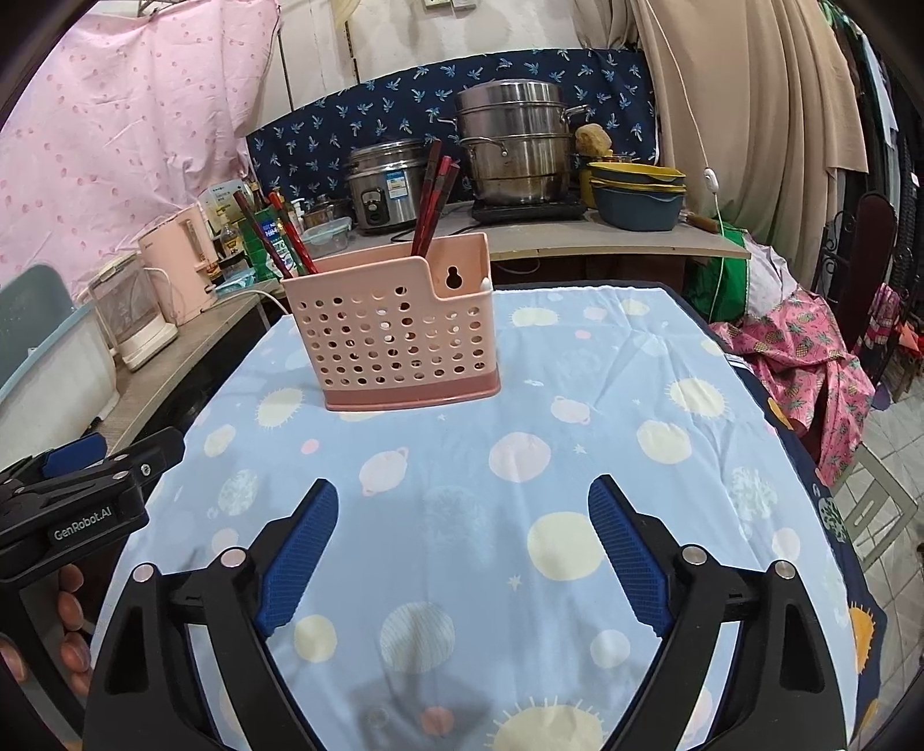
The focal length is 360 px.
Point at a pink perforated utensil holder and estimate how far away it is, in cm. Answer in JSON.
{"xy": [396, 330], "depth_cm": 30.0}
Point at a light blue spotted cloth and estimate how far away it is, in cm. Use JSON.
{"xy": [463, 614], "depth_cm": 18.6}
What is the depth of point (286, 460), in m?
0.306
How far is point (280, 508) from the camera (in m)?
0.264
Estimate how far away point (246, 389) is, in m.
0.408
